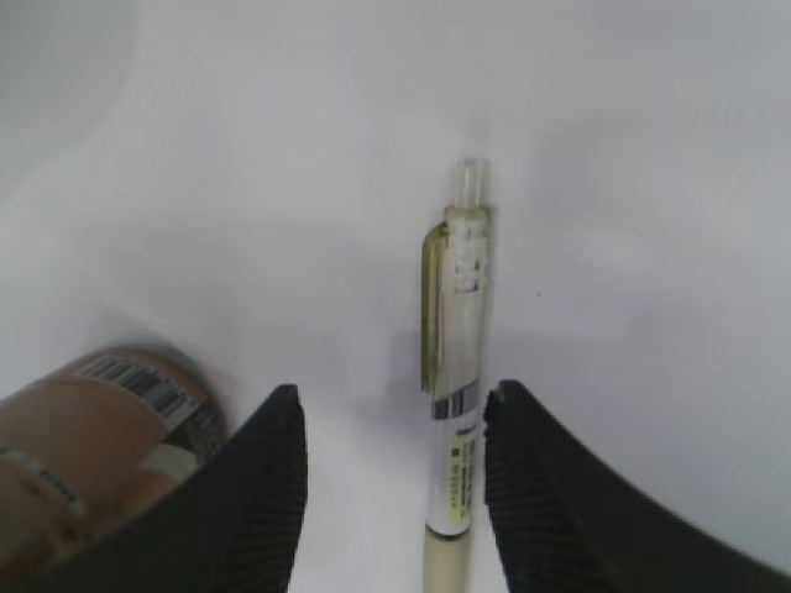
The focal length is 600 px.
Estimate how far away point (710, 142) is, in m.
0.131
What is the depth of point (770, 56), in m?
0.125
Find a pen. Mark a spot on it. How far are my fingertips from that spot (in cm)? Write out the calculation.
Where the fingertips would meet: at (392, 399), depth ≈ 12.1 cm
Pen: at (456, 358), depth ≈ 14.5 cm
Forward = object depth - fingertip depth = 14.5 - 12.1 = 2.4 cm
Right of the fingertips ≈ 1.5 cm
Down from the fingertips ≈ -0.5 cm
Total distance = √(forward² + right² + down²) = √(2.4² + 1.5² + (-0.5)²) = 2.9 cm
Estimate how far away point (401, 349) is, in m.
0.156
